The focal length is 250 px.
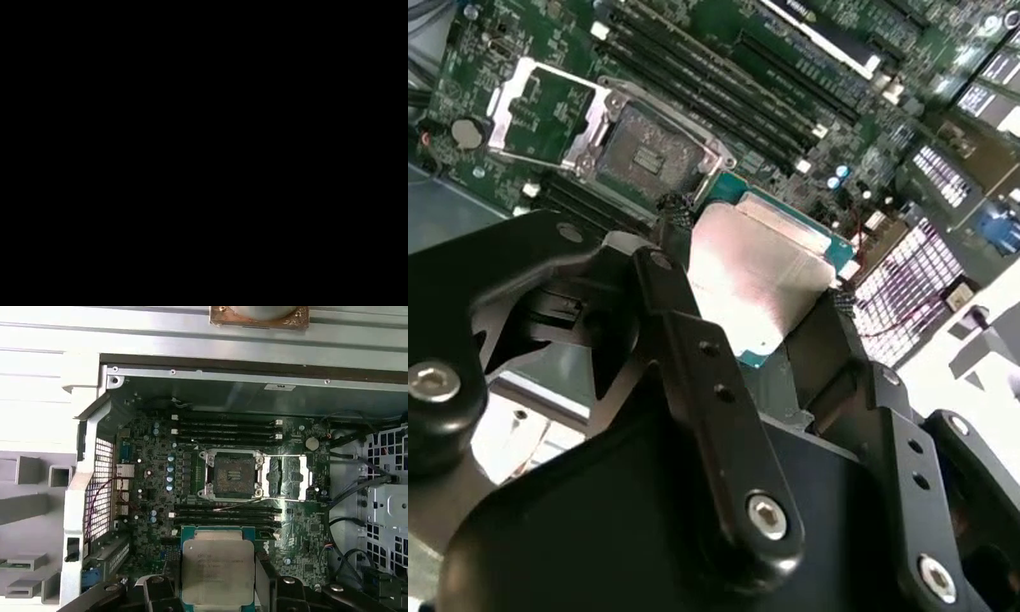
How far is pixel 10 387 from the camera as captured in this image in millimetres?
381

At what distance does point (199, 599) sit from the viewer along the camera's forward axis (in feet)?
0.484

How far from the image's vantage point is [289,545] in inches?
14.37

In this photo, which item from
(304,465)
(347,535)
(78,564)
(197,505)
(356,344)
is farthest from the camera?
(356,344)

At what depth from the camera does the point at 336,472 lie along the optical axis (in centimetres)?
38.9

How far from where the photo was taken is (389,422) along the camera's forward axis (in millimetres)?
368

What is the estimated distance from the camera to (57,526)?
36.7 centimetres

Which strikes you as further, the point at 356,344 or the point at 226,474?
the point at 356,344

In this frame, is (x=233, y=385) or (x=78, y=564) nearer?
(x=78, y=564)

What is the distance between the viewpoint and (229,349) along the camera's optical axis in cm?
40.0

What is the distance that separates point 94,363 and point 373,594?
39.8cm

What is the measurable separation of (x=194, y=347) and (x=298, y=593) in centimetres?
38.1

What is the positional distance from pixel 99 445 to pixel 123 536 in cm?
13.3

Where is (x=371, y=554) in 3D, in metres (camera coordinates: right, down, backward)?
(0.248, 0.136, -0.366)

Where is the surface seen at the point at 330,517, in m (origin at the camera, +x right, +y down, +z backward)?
(0.194, 0.085, -0.381)

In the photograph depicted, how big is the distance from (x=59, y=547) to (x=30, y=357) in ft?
0.957

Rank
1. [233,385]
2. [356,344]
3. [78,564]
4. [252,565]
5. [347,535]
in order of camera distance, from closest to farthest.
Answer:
1. [252,565]
2. [78,564]
3. [233,385]
4. [347,535]
5. [356,344]

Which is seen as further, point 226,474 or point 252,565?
point 226,474

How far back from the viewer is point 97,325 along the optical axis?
392 mm

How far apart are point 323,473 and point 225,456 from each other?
0.147 m

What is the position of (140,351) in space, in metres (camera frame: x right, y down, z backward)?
(-0.098, -0.173, -0.393)

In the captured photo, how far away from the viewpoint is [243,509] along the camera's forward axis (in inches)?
14.21

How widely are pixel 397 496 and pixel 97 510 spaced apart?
1.126 feet
